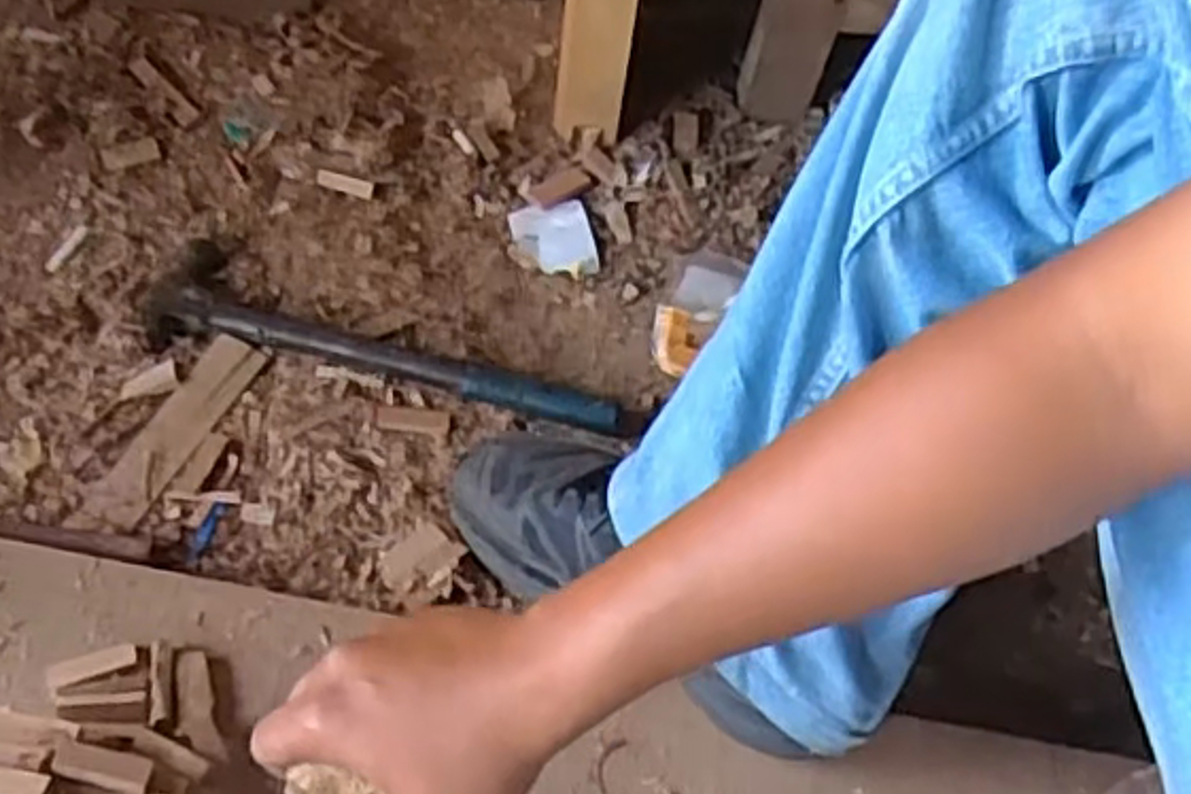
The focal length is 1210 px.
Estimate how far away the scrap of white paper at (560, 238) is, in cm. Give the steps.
Endpoints: (510, 239), (597, 239)
Real size ≈ 6.4 cm
Apparent size = 597 − 510 = 87 px
Depth = focal length × real size ÷ apparent size = 1210 × 6.4 ÷ 87 = 89.0 cm
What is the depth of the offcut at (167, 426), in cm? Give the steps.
Endpoints: (244, 344), (94, 533)
Real size ≈ 15.9 cm
Apparent size = √((244 − 94)² + (533 − 344)²) = 241 px
Depth = focal length × real size ÷ apparent size = 1210 × 15.9 ÷ 241 = 79.8 cm
